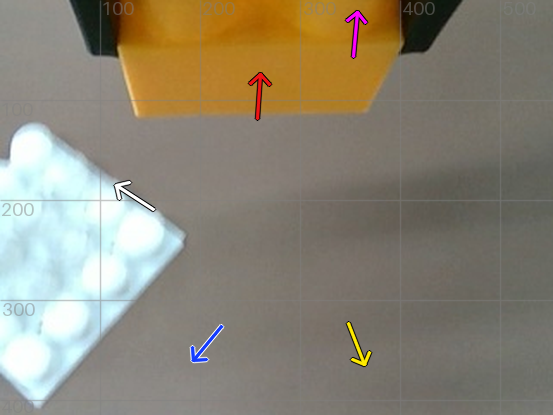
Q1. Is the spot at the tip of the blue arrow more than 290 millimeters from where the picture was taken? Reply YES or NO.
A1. YES

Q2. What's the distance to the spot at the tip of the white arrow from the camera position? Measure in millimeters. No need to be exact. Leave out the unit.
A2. 411

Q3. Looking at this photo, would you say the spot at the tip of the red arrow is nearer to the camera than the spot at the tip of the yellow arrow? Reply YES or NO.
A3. YES

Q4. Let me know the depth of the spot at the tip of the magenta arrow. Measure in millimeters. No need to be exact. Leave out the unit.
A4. 142

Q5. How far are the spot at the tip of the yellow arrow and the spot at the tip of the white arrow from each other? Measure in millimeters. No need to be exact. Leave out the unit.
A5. 184

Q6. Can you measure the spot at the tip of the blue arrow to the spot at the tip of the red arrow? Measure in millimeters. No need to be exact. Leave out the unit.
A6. 239

